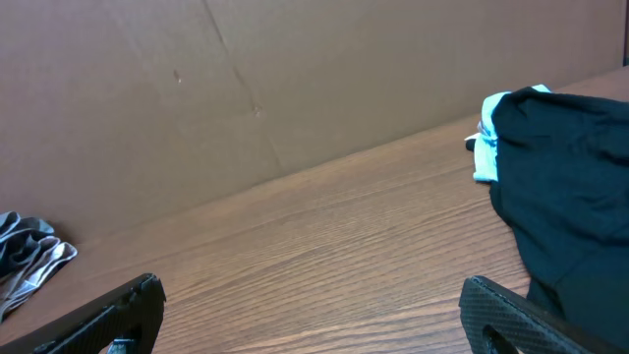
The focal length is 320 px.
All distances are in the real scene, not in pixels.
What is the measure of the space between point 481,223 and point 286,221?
26.9cm

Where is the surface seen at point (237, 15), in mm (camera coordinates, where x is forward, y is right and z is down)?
(522, -122, -264)

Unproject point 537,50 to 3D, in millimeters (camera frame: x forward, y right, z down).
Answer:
(566, 405, -224)

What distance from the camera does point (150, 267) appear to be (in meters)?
0.514

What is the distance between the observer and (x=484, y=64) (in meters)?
0.573

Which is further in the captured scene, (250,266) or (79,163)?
(79,163)

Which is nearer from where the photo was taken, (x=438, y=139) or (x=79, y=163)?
(x=438, y=139)

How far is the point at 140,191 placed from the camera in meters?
0.658

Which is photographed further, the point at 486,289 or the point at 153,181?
the point at 153,181

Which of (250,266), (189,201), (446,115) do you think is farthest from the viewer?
(189,201)

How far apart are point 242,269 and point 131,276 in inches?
8.62

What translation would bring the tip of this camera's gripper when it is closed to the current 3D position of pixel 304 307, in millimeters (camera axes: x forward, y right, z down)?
(239, -8, 103)

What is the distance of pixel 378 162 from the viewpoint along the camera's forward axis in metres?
0.561

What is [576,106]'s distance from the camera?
1.320 feet

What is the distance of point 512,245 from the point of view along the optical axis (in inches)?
12.16

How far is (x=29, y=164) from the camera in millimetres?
621

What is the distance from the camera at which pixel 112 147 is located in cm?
61.0

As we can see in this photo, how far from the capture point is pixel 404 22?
1.765 ft

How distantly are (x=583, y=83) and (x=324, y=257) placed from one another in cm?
55.9

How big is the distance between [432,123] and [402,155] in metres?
0.123

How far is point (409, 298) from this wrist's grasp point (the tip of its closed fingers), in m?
0.236

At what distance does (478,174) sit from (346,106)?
27.1 cm

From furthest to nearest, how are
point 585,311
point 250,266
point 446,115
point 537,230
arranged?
point 446,115 → point 250,266 → point 537,230 → point 585,311

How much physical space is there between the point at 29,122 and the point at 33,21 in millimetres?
182

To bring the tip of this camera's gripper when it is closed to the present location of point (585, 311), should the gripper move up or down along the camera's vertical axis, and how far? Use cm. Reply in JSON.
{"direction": "down", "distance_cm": 6.3}

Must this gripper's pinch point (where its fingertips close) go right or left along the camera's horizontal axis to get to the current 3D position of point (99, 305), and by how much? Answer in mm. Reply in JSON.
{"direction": "left", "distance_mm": 47}

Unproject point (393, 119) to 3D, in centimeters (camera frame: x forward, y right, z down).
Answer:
(61.2, 15.7, -10.8)
